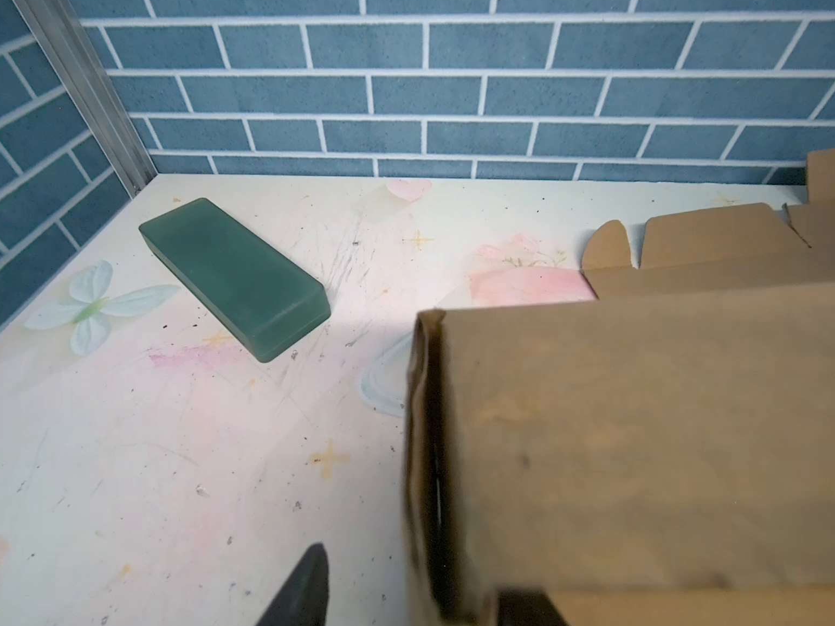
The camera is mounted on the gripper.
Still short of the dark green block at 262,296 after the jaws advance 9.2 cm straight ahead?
yes

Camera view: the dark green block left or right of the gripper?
left

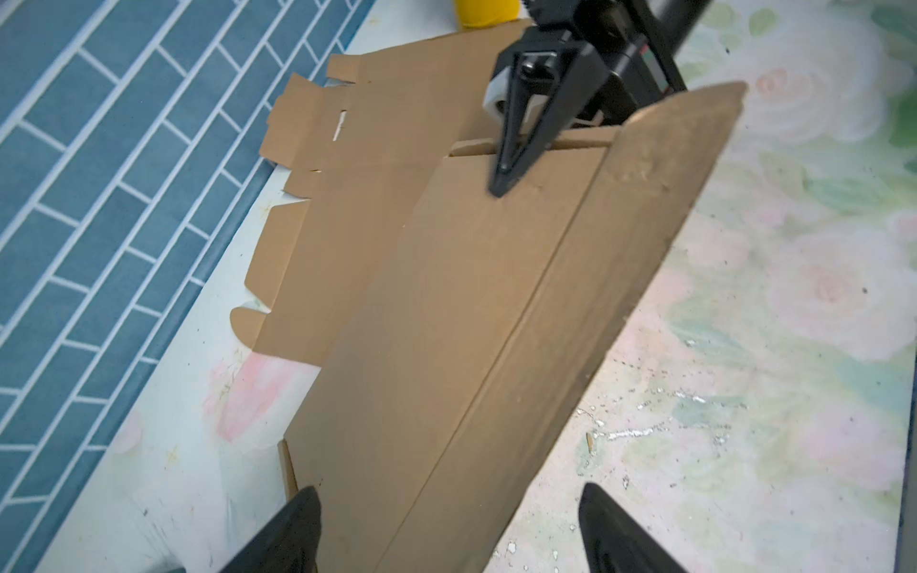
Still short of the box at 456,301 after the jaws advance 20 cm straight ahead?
no

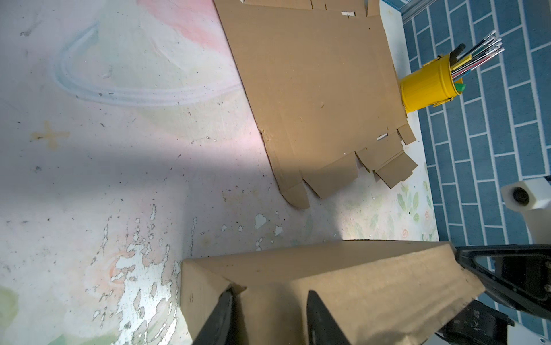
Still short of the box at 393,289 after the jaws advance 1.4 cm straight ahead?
yes

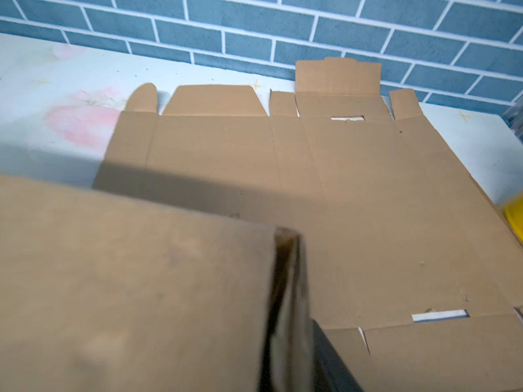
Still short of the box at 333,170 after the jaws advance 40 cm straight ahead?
no

